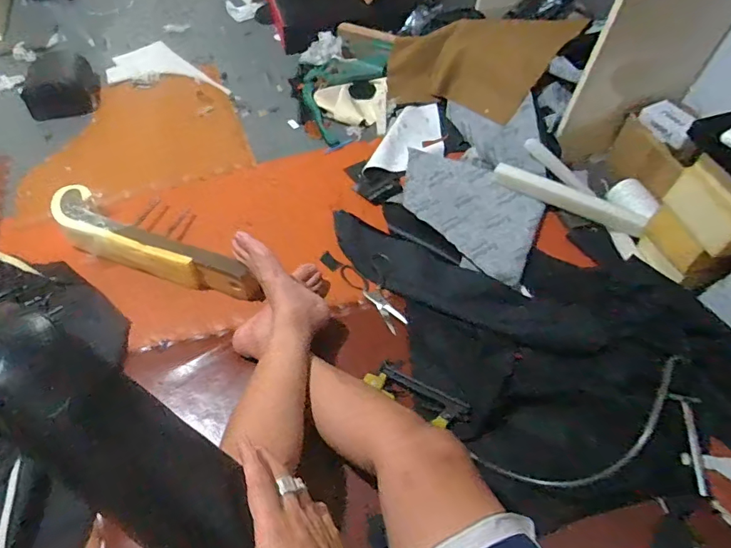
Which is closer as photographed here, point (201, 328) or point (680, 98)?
point (201, 328)

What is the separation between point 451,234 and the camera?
3.458 ft

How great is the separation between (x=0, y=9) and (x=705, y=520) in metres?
2.37

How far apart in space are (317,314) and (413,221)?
367mm

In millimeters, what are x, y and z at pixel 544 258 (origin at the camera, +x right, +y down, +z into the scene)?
(386, -35, 1090)

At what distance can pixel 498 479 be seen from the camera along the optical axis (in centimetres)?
83.7

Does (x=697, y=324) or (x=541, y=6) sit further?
(x=541, y=6)

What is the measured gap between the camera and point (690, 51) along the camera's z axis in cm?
118.5

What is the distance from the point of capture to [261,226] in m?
1.08

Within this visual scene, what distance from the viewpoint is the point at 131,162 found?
1.19 metres

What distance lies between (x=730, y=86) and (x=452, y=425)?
0.98 metres

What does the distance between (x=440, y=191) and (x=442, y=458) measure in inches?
26.54

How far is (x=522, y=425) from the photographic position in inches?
33.52

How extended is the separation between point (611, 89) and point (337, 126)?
24.84 inches

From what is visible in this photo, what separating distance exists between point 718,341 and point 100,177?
1434 millimetres

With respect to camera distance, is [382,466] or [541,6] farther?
[541,6]

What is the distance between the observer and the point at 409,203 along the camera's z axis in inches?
44.39

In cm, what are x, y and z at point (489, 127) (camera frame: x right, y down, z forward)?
(29.9, -36.4, 121.2)

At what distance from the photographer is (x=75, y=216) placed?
97.1 centimetres

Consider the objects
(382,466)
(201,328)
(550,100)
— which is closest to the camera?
(382,466)

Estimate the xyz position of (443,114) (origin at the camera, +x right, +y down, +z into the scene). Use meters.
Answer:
(0.201, -0.430, 1.298)

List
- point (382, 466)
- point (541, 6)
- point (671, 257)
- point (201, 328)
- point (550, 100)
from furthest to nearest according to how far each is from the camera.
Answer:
point (541, 6) > point (550, 100) > point (671, 257) > point (201, 328) > point (382, 466)

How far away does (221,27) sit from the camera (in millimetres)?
1528
